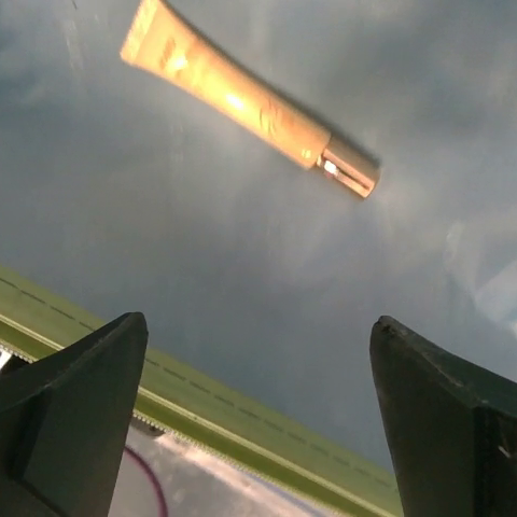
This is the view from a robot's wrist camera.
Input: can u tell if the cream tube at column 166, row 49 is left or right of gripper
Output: left
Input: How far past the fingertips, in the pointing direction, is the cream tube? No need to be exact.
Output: about 115 mm
